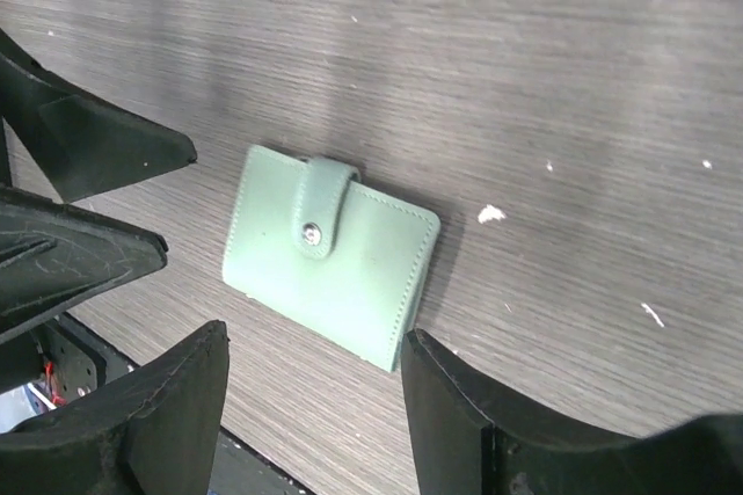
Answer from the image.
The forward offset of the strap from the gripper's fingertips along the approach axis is 9.2 centimeters.
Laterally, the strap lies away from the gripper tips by 0.5 centimeters to the right.
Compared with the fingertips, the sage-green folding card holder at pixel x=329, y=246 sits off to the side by 0.5 centimeters to the right.
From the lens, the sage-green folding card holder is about 22.1 centimeters away.
